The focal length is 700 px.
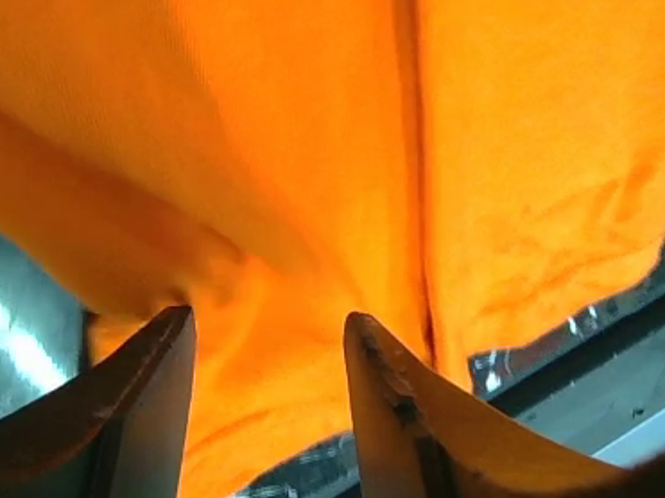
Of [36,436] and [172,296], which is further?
[172,296]

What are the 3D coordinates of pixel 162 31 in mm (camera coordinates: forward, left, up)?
(113, 28, 36)

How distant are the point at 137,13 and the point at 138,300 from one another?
0.06 metres

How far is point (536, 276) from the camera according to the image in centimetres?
22.9

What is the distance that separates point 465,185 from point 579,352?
0.20 m

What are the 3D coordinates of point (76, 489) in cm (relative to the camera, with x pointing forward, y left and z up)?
(6.1, 2.3, -2.1)

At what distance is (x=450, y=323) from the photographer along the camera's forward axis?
0.21 meters

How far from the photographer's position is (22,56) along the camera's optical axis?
0.341 feet

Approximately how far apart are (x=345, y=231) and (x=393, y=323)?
4.5 cm

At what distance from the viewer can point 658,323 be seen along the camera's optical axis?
35.4cm

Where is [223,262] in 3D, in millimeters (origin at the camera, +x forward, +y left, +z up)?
(151, 24, -3)

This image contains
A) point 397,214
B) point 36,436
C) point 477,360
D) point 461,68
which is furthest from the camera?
point 477,360

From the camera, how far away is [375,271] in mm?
180

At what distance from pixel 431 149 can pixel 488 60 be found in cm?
2.3

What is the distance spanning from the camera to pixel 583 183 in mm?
211

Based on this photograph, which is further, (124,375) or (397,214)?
(397,214)

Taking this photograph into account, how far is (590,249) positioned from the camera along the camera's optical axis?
236 mm

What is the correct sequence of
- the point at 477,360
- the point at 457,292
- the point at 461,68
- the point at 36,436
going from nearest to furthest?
1. the point at 36,436
2. the point at 461,68
3. the point at 457,292
4. the point at 477,360

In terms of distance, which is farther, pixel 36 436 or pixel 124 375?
pixel 124 375

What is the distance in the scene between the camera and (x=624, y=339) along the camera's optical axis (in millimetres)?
350

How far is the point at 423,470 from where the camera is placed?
74 mm

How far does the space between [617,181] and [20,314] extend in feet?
0.57

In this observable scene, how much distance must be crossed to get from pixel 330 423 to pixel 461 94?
0.12 meters
